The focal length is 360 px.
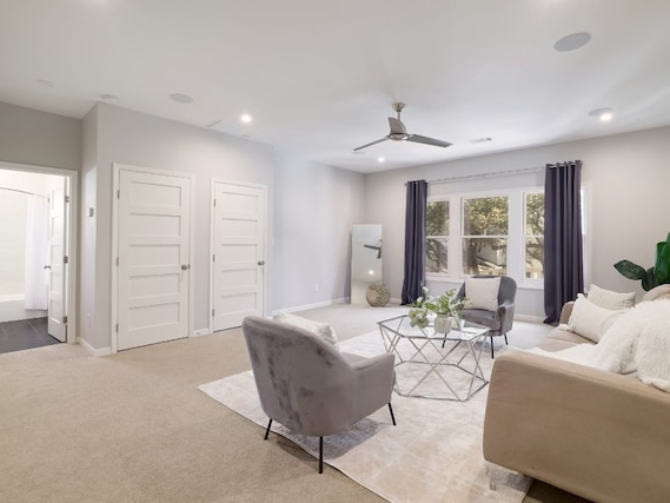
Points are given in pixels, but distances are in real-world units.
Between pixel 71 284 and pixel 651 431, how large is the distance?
18.2ft

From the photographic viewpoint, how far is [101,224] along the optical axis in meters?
4.10

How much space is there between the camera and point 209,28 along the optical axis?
2644 mm

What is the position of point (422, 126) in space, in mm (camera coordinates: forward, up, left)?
(4690, 1653, -1158)

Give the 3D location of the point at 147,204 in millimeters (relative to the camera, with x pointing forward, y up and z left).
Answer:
(4412, 576, 2282)

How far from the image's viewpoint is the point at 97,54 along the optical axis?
3048 mm

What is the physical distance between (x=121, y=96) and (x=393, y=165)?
15.7 ft

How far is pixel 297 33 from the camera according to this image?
105 inches

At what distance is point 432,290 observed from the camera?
696 cm

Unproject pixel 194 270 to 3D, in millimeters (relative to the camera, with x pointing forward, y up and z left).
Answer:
(4815, -252, 1869)

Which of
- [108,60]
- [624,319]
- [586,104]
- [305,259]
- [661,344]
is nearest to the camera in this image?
[661,344]

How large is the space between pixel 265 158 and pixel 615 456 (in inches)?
208

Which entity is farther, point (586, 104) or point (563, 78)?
point (586, 104)

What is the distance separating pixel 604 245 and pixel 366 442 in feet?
15.6

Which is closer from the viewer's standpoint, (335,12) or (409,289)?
(335,12)

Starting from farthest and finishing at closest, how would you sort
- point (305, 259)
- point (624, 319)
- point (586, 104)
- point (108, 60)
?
1. point (305, 259)
2. point (586, 104)
3. point (108, 60)
4. point (624, 319)

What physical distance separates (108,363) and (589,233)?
6.44 m

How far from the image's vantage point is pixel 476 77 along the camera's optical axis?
3.30 metres

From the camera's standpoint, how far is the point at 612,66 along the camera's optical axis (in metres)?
3.05

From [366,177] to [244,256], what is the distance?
3.78m

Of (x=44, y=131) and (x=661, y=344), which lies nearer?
(x=661, y=344)

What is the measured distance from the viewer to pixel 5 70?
333 centimetres

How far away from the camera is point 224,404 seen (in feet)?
9.44
